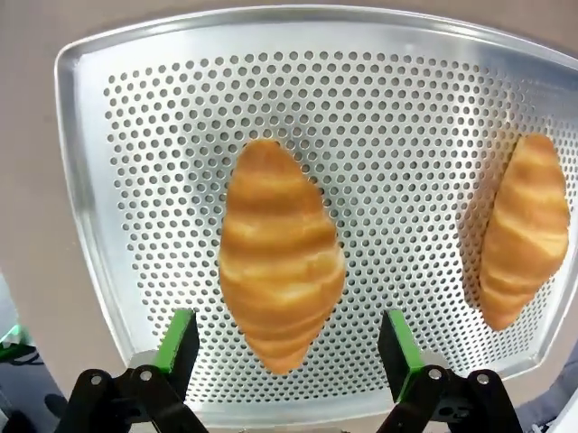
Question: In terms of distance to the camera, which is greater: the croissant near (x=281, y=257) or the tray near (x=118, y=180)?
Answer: The tray lies farther out.

